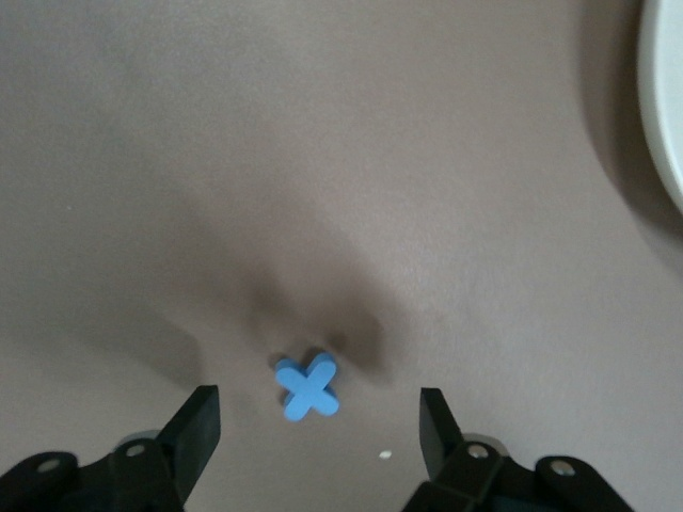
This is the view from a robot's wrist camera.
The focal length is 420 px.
Could you estimate how far point x=528, y=262 is from the camera, in cm? Number only.
17.2
I'm wondering how far point x=233, y=333 is from point x=365, y=435. In cm, please. Number only.
7.3
Estimate the distance between the camera and point x=486, y=336. In cm, please. Number only.
17.7
What distance separates point x=486, y=336 from point x=187, y=410, in cm? Number only.
12.1
Estimate how far from the lens point x=79, y=56 is. In cm, please. Number only.
13.9
Tell me the depth offset from point x=187, y=410 to point x=233, y=333. In cm, please. Number only.
3.2
